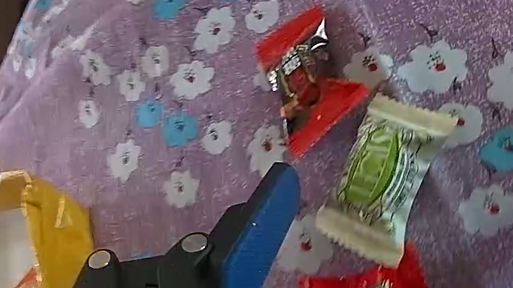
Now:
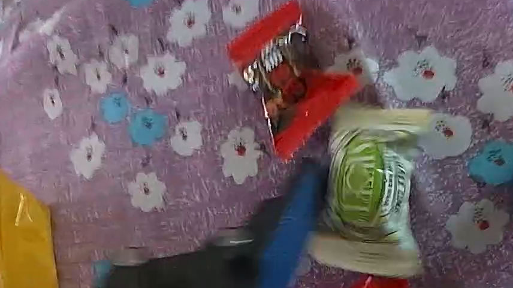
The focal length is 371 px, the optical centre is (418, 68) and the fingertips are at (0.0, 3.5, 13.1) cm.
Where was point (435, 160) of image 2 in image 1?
[447, 148]
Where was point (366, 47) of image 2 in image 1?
[380, 44]
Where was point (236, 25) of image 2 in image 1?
[259, 30]
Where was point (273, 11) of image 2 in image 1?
[293, 16]
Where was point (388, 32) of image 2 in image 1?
[400, 28]
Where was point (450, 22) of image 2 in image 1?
[460, 16]
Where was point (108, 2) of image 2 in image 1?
[136, 16]
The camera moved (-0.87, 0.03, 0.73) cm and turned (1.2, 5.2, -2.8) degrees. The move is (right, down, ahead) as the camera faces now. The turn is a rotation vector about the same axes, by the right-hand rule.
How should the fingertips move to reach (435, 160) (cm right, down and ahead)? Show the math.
In image 1: (447, 148)
Lens distortion: small
With the camera's turn undone = (447, 148) rotated by (-1.2, -5.2, 2.8) degrees = (409, 156)
Shift in x = 409 - 435 = -26 px
Pixels from centre = 409 - 418 = -9 px
Depth = (focal length × move right - pixels from centre × move ahead) / shift = (371 × (-0.87) - (-9) × 0.73) / (-26) = (-322.77 - (-6.57)) / (-26) = -316.2 / (-26) = 12.2 cm
Right of the camera = (x - centre x) × depth / focal length = (435 - 418) × 12.2 / 371 = 0.6 cm
Down from the camera = (y - centre y) × depth / focal length = (160 - 68) × 12.2 / 371 = 3.0 cm
Offset = (right, down, depth) - fingertips = (0.6, 3.0, 12.2) - (0.0, 3.5, 13.1) = (0.6, -0.5, -0.9) cm
Would closing now pinch that exact spot? yes
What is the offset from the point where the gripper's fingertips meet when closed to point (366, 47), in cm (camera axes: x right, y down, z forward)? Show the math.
In image 1: (380, 44)
Lens distortion: small
With the camera's turn undone = (380, 44) rotated by (-1.2, -5.2, 2.8) degrees = (347, 49)
Shift in x = 347 - 366 = -19 px
Pixels from centre = 347 - 418 = -71 px
Depth = (focal length × move right - pixels from centre × move ahead) / shift = (371 × (-0.87) - (-71) × 0.73) / (-19) = (-322.77 - (-51.83)) / (-19) = -270.94 / (-19) = 14.3 cm
Right of the camera = (x - centre x) × depth / focal length = (366 - 418) × 14.3 / 371 = -2.0 cm
Down from the camera = (y - centre y) × depth / focal length = (47 - 68) × 14.3 / 371 = -0.8 cm
Offset = (right, down, depth) - fingertips = (-2.0, -0.8, 14.3) - (0.0, 3.5, 13.1) = (-2.0, -4.3, 1.2) cm
Would closing now pinch that exact spot? no
